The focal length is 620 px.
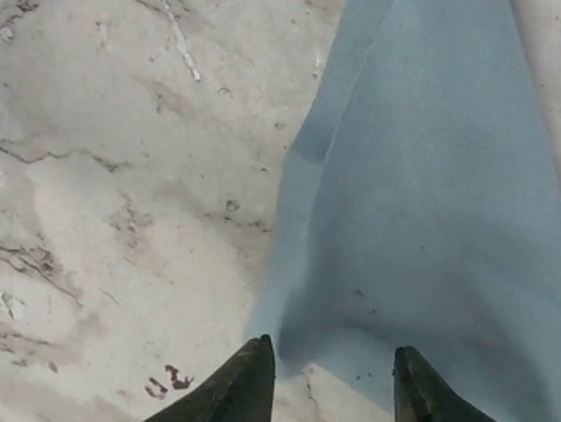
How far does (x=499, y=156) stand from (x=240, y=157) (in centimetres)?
6.6

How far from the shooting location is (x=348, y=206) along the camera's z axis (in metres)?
0.15

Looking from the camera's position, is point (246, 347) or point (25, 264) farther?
point (25, 264)

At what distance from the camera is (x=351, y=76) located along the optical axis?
14.4 cm

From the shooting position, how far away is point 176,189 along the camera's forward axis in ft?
0.58

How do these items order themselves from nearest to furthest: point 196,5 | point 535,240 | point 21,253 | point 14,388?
point 535,240, point 196,5, point 21,253, point 14,388

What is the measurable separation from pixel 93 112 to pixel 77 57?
0.048 ft

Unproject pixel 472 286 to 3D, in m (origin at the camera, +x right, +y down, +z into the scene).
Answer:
(0.047, 0.018, 0.146)

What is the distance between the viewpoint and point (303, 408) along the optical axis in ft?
0.60

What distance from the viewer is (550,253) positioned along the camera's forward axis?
13.6 cm

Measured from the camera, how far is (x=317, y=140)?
0.503ft

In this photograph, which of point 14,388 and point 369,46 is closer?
point 369,46

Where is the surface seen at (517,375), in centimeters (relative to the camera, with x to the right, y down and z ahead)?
(6.1, 4.2, 14.8)

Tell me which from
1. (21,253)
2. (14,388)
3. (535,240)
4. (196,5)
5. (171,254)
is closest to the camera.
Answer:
(535,240)

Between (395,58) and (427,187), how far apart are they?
30 millimetres

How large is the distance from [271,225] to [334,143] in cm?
3.0

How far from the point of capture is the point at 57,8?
6.88 inches

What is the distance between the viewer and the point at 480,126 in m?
0.13

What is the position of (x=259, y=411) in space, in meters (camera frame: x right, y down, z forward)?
(-0.004, 0.042, 0.126)

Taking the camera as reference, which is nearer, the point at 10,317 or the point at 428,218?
the point at 428,218

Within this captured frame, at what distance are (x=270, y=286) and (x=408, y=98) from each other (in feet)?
0.22

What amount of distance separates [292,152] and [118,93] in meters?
0.05

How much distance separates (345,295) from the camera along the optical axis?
16.2cm
